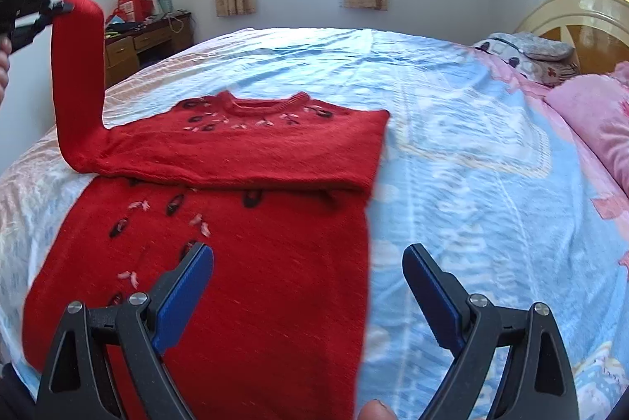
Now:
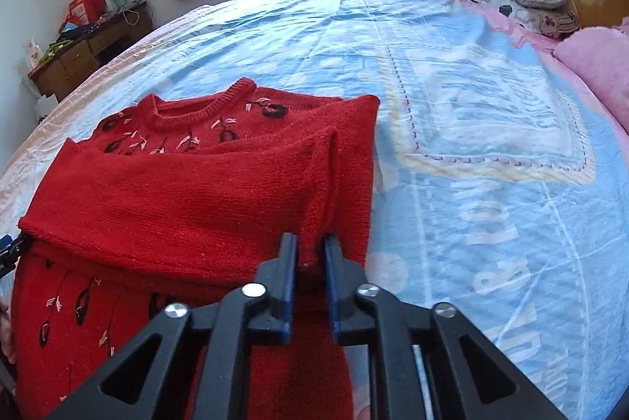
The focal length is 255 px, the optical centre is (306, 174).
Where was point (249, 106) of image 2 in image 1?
[306, 109]
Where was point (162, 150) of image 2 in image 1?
[243, 126]
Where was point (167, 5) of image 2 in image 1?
[211, 20]
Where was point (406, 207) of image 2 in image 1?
[400, 167]
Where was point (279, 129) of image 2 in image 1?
[328, 122]
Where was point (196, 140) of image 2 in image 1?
[270, 123]
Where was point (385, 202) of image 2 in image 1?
[387, 164]
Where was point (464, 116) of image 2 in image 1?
[446, 131]
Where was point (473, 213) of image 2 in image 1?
[440, 175]
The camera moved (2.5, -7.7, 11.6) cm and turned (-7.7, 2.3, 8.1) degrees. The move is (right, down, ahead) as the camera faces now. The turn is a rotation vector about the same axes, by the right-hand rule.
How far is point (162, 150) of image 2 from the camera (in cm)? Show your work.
Same point in image 1: (243, 126)
Lens distortion: too large to triangulate
Estimated depth ~ 21.8 cm
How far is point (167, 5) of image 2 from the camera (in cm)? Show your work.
Same point in image 1: (211, 20)
Lens distortion: too large to triangulate
Estimated depth ~ 167.7 cm
